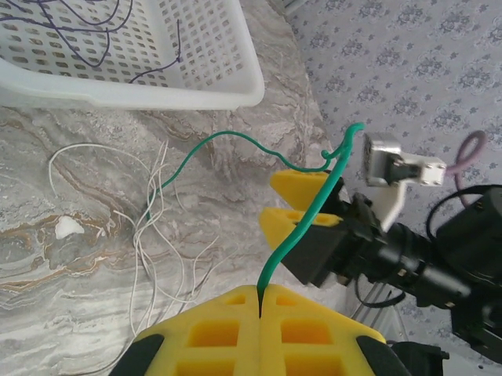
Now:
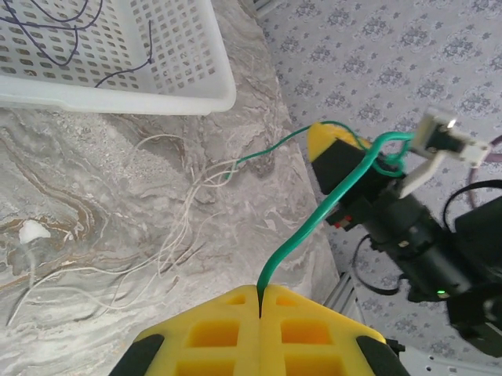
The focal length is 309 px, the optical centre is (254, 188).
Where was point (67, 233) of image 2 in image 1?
[100, 229]
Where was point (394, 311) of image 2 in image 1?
[436, 317]
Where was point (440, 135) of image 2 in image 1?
moved
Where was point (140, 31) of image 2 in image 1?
[169, 31]
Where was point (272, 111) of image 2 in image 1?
[302, 108]
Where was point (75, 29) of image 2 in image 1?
[107, 31]
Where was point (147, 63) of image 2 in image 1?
[175, 62]
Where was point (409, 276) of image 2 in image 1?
moved
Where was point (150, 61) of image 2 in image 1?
[178, 60]
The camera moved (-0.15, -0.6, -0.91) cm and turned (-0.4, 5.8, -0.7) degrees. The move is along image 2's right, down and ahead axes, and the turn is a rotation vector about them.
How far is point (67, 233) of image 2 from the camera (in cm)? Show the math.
In image 1: (100, 229)
Lens distortion: small
Corrected for the turn = (100, 229) rotated by (0.4, -5.8, 0.7) degrees = (58, 227)
Shift in x = 58 − 67 = -9 px, too small to triangulate
Depth ≈ 26.4 cm
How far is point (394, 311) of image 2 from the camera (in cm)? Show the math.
In image 1: (436, 317)
Lens distortion: small
Corrected for the turn = (436, 317) rotated by (0.4, -5.8, 0.7) degrees = (394, 310)
Shift in y = 310 − 311 = -1 px, too small to triangulate
Depth ≈ 75.5 cm
